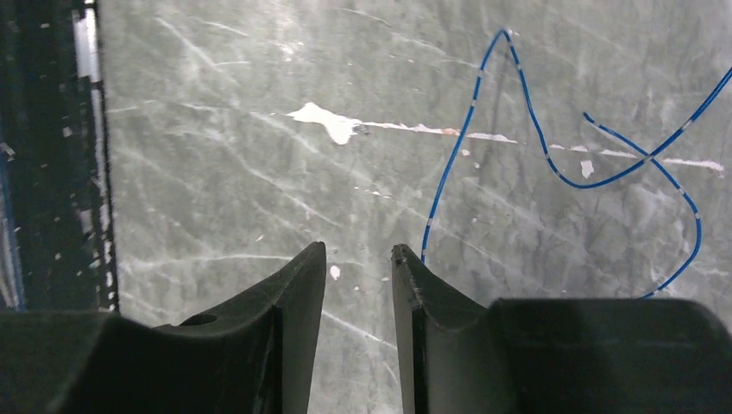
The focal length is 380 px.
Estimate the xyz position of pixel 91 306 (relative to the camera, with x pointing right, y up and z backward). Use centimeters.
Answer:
(-17.8, -6.4, -23.4)

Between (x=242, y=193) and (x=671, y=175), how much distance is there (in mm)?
220

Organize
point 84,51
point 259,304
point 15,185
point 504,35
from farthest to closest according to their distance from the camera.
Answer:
point 15,185
point 84,51
point 504,35
point 259,304

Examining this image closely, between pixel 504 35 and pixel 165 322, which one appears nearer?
pixel 504 35

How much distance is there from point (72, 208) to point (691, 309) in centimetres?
27.6

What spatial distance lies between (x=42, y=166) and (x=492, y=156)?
251 millimetres

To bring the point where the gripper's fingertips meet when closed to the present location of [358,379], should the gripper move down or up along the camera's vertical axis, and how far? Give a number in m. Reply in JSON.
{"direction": "down", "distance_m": 0.088}

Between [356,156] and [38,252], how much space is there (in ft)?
0.674

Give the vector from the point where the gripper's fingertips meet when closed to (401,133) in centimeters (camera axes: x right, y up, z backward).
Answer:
(2.0, 5.5, -4.1)

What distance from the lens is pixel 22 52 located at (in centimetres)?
19.7

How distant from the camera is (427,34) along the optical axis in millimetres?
178

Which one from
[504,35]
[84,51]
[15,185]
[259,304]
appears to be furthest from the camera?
[15,185]

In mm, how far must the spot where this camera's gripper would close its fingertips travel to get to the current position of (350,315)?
84

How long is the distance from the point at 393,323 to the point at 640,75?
0.178 m

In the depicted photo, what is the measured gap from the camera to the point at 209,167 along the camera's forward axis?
0.205 m

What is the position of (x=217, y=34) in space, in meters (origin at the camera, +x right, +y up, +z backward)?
(-0.078, 0.086, -0.187)

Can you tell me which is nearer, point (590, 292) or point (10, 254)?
point (590, 292)

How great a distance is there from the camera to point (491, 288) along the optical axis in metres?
0.207

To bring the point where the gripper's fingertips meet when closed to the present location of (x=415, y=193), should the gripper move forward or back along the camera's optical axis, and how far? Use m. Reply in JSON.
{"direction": "forward", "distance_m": 0.048}

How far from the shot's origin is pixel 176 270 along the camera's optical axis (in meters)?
0.223

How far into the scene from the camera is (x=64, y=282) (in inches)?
9.10

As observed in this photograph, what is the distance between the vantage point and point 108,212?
0.714 feet

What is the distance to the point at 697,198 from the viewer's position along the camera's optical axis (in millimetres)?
184

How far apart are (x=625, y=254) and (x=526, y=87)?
0.102 metres

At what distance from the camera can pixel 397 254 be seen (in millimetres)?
129

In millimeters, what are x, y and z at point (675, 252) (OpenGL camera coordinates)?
(157, -24, -192)

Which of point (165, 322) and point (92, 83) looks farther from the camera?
point (165, 322)
